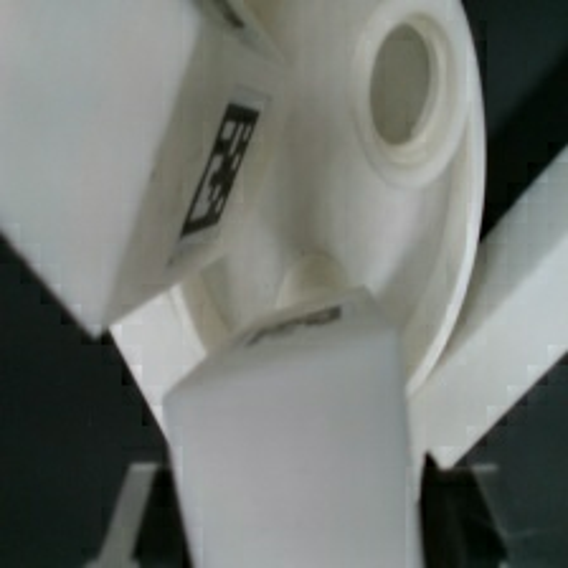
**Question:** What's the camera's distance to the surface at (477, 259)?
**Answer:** 14.7 cm

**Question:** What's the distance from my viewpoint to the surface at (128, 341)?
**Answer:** 13.8 cm

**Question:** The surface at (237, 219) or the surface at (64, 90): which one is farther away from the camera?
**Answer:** the surface at (237, 219)

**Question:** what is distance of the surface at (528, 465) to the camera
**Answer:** 16.8 cm

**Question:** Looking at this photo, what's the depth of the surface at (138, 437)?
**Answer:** 17.7 cm

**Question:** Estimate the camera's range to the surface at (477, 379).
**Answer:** 13.2 cm

